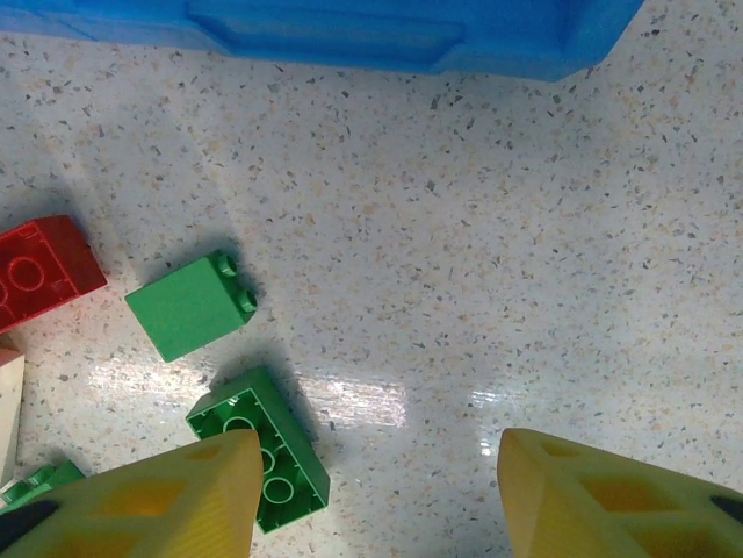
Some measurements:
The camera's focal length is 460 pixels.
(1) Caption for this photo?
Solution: A gripper hovers over toy bricks scattered on a speckled surface beside a blue plastic object.
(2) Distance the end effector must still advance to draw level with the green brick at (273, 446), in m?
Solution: approximately 0.072 m
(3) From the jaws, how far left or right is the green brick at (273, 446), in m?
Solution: left by 0.043 m
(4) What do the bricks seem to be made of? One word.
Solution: Plastic
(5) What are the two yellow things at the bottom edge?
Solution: The gripper's fingers
